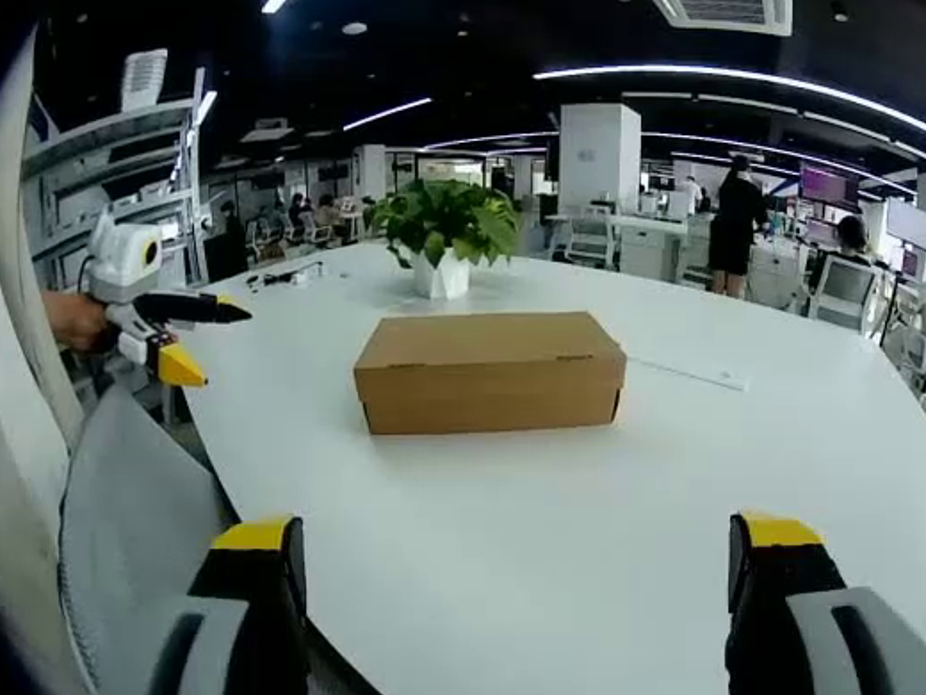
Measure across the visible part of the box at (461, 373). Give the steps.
Actual size: about 29.3 cm
Endpoints: (355, 378), (623, 367)
Size in the image = sqrt((623 - 355)^2 + (378 - 367)^2) = 268 px
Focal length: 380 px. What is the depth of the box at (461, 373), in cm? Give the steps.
Depth = focal length * actual size / size in the image = 380 * 29.3 / 268 = 41.5 cm
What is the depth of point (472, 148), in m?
5.663
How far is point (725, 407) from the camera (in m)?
0.466
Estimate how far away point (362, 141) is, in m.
5.726
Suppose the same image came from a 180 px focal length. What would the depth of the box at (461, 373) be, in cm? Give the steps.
Depth = focal length * actual size / size in the image = 180 * 29.3 / 268 = 19.7 cm
